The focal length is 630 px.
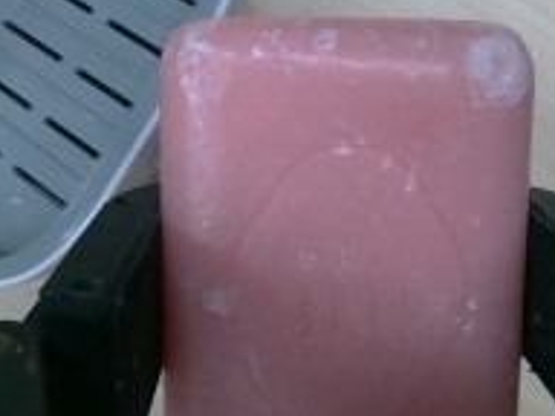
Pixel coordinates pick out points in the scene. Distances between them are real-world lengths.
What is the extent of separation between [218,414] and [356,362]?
0.066ft

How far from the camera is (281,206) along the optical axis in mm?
81

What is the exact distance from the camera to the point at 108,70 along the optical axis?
177 mm

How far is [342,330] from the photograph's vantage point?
0.271 ft

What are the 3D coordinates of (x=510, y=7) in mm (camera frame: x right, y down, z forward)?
(78, -67, 207)

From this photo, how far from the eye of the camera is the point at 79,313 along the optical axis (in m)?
0.069

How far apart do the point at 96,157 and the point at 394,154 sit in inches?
4.59

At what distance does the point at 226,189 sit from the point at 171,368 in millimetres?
27

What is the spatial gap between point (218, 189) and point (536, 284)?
46mm

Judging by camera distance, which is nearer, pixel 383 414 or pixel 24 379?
pixel 24 379

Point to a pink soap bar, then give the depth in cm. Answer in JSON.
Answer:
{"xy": [342, 278], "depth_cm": 8.2}

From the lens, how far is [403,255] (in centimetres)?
8.1

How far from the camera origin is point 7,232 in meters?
0.179

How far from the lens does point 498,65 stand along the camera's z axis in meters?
0.078

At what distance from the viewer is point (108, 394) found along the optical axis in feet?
0.237

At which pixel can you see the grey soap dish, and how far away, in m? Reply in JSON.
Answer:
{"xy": [10, 79], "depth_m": 0.186}

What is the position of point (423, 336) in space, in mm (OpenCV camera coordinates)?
(19, 17, 82)

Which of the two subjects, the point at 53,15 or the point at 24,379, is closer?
the point at 24,379
